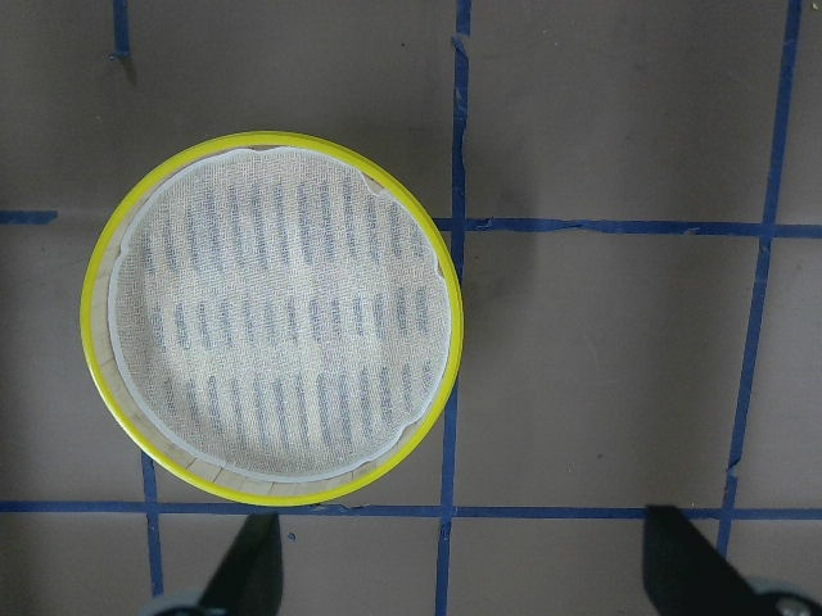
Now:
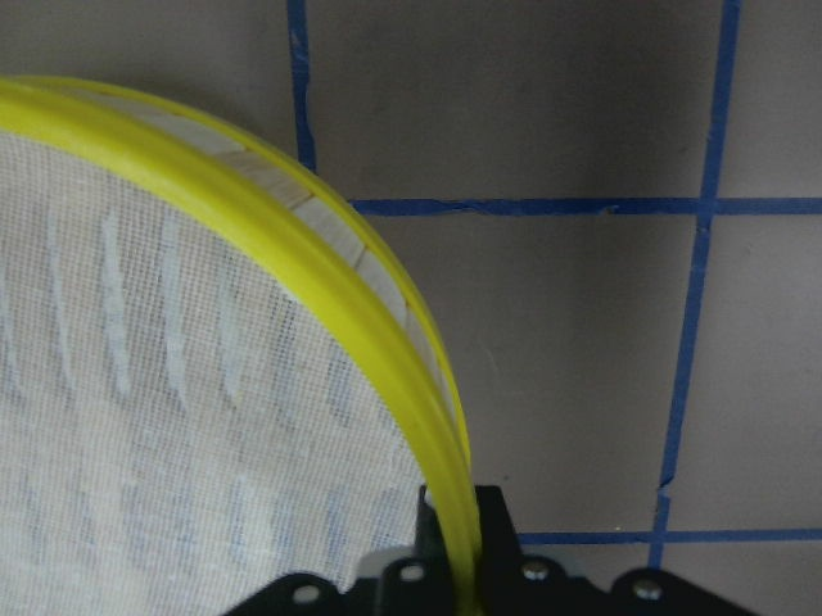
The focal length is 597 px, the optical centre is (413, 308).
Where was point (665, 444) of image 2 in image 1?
[734, 429]
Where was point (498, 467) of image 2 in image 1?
[595, 446]
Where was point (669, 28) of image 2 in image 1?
[739, 95]
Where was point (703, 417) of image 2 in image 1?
[765, 406]
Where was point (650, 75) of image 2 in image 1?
[724, 129]
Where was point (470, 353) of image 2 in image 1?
[576, 346]
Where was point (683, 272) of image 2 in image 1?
[749, 283]
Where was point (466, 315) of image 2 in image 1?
[575, 313]
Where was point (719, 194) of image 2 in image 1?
[777, 221]
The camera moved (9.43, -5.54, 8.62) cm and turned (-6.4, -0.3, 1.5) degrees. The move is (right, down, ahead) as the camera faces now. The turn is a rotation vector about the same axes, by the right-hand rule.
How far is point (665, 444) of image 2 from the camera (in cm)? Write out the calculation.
Match in image 1: (734, 429)
Lens distortion: small
Without the rotation = (734, 429) rotated by (6.4, 0.3, -1.5) degrees = (735, 353)
Disparity in y = 353 − 444 = -91 px
Pixels from centre = 353 − 308 = 45 px
Depth = (focal length × move down − pixels from centre × move ahead) ÷ disparity = (597 × (-5.54) − 45 × 8.62) ÷ (-91) = (-3307.38 − 387.9) ÷ (-91) = -3695.28 ÷ (-91) = 40.6 cm
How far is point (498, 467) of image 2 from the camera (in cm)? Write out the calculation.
Match in image 1: (595, 446)
Lens distortion: small
Without the rotation = (595, 446) rotated by (6.4, 0.3, -1.5) degrees = (598, 373)
Disparity in x = 598 − 498 = 100 px
Pixels from centre = 598 − 413 = 185 px
Depth = (focal length × move right − pixels from centre × move ahead) ÷ disparity = (597 × 9.43 − 185 × 8.62) ÷ 100 = (5629.71 − 1594.7) ÷ 100 = 4035.01 ÷ 100 = 40.4 cm
